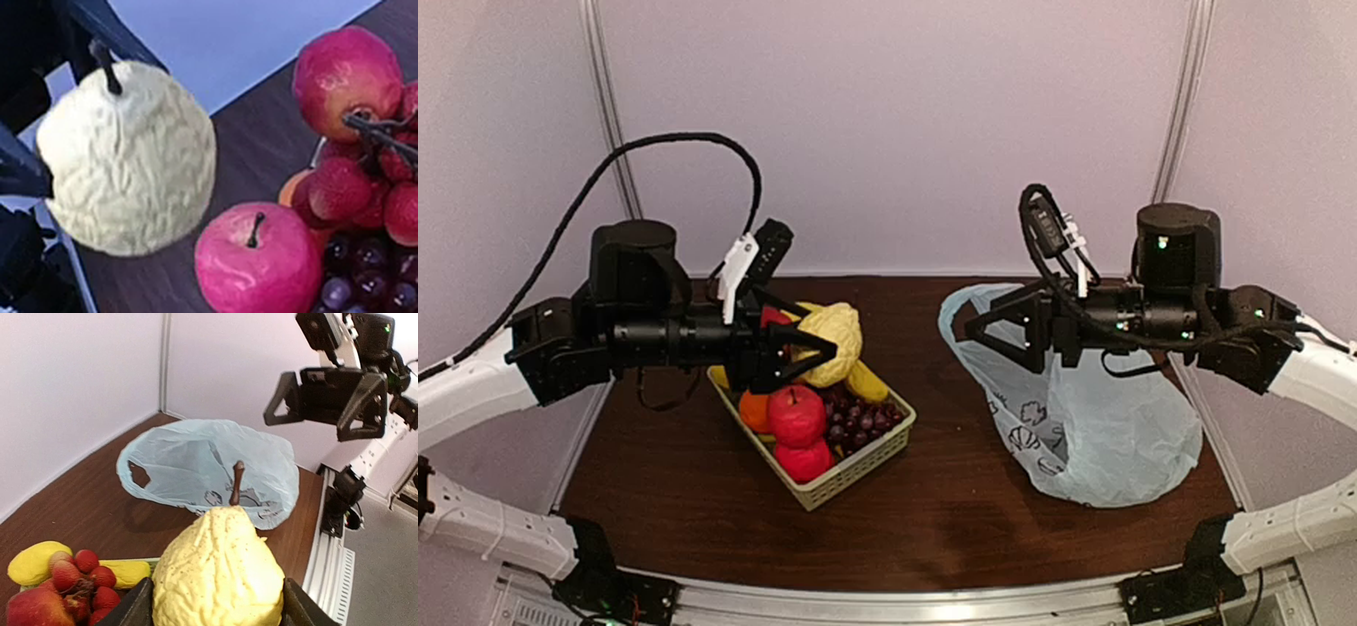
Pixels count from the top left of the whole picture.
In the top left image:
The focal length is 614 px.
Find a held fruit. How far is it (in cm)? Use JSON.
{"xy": [128, 157], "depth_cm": 19.6}
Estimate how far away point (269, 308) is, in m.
0.329
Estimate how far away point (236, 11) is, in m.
0.816
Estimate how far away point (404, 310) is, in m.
0.351
